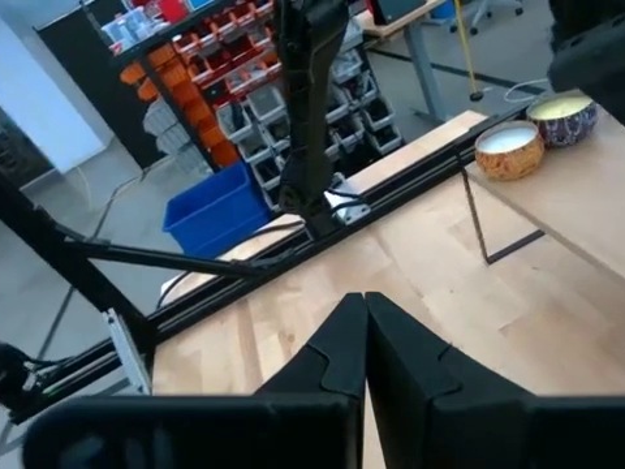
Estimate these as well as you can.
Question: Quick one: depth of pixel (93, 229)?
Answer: 149.4 inches

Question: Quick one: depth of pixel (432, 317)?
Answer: 20.3 inches

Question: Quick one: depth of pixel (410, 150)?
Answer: 33.1 inches

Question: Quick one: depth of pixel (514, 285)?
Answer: 19.5 inches

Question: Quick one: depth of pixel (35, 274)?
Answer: 144.7 inches

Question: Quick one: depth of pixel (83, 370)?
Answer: 29.2 inches

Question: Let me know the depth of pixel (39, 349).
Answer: 102.2 inches

